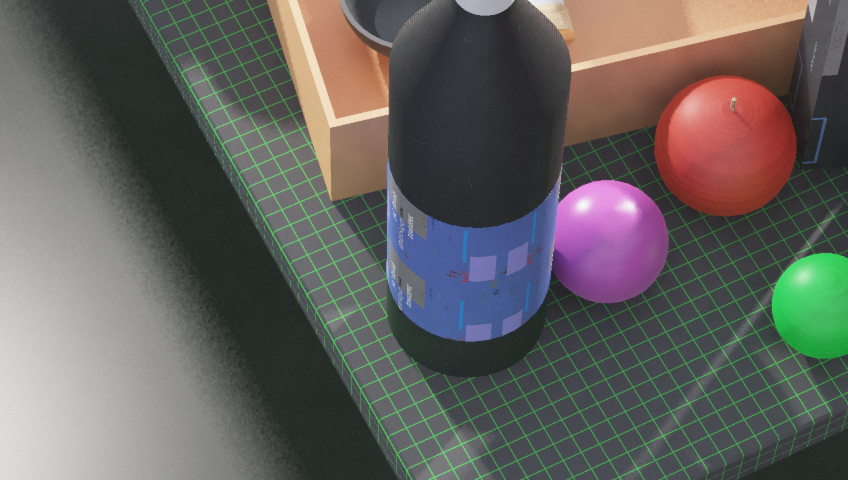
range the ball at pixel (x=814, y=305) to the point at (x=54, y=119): 4.0 ft
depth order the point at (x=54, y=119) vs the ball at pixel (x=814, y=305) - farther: the point at (x=54, y=119)
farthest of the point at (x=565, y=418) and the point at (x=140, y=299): the point at (x=140, y=299)
